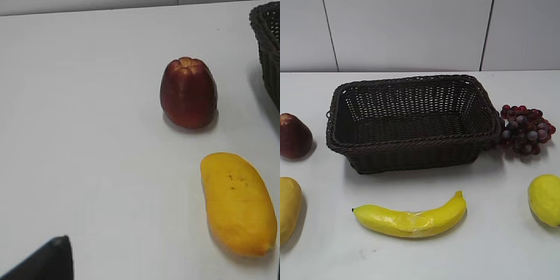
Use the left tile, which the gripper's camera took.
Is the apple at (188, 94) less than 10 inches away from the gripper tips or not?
No.
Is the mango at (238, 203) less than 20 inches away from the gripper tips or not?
Yes.
